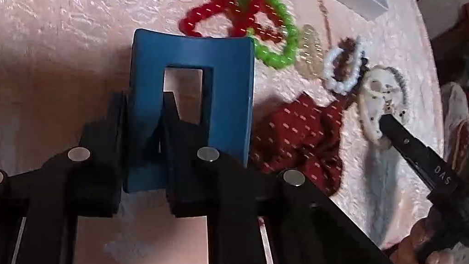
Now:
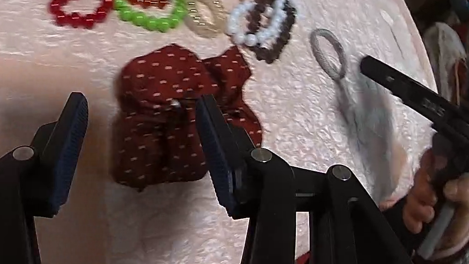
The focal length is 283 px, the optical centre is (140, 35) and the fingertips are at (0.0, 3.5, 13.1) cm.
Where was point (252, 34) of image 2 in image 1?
[340, 81]
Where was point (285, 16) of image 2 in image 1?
[360, 65]
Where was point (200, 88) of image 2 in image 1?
[312, 135]
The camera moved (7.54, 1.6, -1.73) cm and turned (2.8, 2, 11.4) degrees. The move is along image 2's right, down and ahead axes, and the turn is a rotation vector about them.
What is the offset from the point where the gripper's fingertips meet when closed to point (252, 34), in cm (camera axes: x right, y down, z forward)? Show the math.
In image 1: (340, 81)
Lens distortion: too large to triangulate
Estimated depth ≈ 21.0 cm
Right of the camera ≈ 8.8 cm
Down from the camera ≈ -0.1 cm
From the fingertips = (right, down, depth) − fingertips = (8.8, -0.1, 21.0) − (0.0, 3.5, 13.1) = (8.8, -3.6, 7.9) cm
Would closing now pinch that exact spot? no
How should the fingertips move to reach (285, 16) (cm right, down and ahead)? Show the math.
In image 1: (360, 65)
Lens distortion: too large to triangulate
Estimated depth ≈ 23.4 cm
Right of the camera ≈ 13.3 cm
Down from the camera ≈ -1.7 cm
From the fingertips = (right, down, depth) − fingertips = (13.3, -1.7, 23.4) − (0.0, 3.5, 13.1) = (13.3, -5.2, 10.3) cm
Would closing now pinch that exact spot? no
